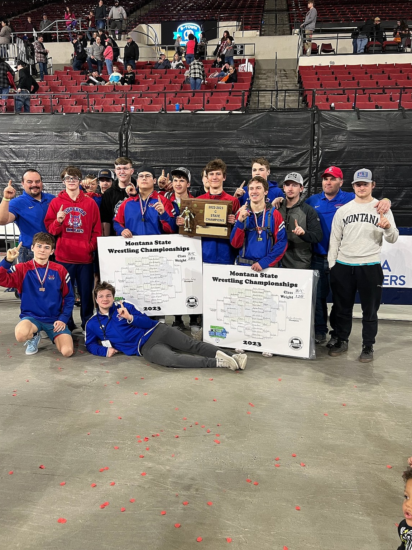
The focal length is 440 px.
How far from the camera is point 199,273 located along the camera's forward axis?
17.4 ft

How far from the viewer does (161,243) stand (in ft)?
17.3

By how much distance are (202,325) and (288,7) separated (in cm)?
2090

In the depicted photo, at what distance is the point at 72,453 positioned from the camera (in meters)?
3.04

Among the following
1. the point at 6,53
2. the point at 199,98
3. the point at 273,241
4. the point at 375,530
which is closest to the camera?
the point at 375,530

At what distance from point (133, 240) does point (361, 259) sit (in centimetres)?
261

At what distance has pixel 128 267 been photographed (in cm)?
530

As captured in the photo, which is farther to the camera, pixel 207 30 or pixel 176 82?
pixel 207 30

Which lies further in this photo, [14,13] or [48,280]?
[14,13]

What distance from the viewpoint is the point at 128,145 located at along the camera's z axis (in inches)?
371

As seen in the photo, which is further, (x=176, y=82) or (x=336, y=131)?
(x=176, y=82)

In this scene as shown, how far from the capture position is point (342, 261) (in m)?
4.67

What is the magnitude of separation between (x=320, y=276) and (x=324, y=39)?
48.8 feet

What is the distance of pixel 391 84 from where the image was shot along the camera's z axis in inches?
501

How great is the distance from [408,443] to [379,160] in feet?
21.6

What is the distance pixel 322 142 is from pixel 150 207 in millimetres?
4923

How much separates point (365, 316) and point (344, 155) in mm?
4923

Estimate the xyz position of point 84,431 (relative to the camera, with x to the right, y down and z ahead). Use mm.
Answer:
(-925, 1192, 3311)

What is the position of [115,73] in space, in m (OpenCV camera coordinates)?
(-2.95, -6.56, 14.18)

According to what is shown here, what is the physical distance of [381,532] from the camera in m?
2.39

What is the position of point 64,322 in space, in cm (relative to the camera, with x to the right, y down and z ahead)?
(-158, 53, 486)

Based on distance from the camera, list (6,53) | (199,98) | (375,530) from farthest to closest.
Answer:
1. (6,53)
2. (199,98)
3. (375,530)

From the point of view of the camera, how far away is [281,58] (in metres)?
16.8
